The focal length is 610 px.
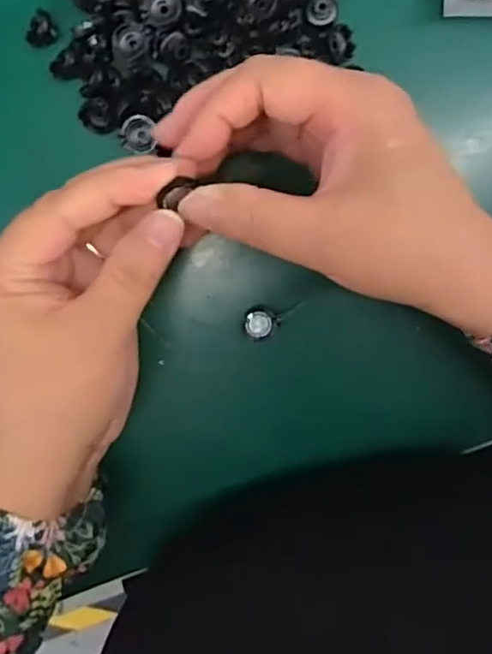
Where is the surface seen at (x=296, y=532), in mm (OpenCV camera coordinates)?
(25, 105, 319)

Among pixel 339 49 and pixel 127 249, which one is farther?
pixel 339 49

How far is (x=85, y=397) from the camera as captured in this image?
0.211m

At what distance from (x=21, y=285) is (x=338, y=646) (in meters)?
0.230

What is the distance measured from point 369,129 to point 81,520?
0.613ft

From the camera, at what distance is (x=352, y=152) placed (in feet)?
0.641

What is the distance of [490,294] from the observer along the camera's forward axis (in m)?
0.216

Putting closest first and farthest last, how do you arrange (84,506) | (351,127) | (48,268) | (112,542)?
(351,127), (48,268), (84,506), (112,542)

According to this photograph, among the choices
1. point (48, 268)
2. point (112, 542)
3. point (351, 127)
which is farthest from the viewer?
point (112, 542)

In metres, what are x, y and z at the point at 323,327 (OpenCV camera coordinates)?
(0.041, 0.000, 0.323)

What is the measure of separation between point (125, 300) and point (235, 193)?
5.2 centimetres

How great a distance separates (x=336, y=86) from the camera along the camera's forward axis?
0.192 m

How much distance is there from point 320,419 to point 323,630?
0.102 meters

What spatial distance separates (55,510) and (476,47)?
0.272 meters

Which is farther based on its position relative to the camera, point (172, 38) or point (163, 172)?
point (172, 38)

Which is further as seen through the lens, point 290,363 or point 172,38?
point 290,363

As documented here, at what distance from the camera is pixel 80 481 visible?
248mm

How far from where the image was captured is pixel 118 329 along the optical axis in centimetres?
20.8

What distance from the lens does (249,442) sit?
31.9 centimetres

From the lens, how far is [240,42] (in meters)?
0.267

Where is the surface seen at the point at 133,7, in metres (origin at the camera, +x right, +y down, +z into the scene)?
(-0.049, -0.139, 0.259)

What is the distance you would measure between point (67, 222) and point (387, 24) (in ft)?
0.583

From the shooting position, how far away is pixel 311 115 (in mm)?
198
